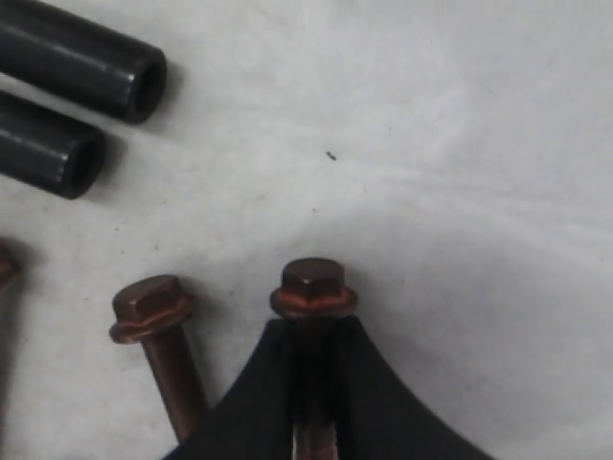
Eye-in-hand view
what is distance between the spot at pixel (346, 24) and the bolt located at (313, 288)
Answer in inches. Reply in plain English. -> Looks like 2.3 inches.
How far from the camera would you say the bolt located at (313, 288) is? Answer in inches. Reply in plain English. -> The camera is 3.9 inches from the bolt located at (313, 288).
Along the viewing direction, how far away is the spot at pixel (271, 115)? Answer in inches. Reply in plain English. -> Close to 4.2 inches.
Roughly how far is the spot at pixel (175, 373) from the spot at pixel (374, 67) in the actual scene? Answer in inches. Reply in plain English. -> That's roughly 3.3 inches.
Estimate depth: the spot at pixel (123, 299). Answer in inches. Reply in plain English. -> Maybe 4.0 inches.
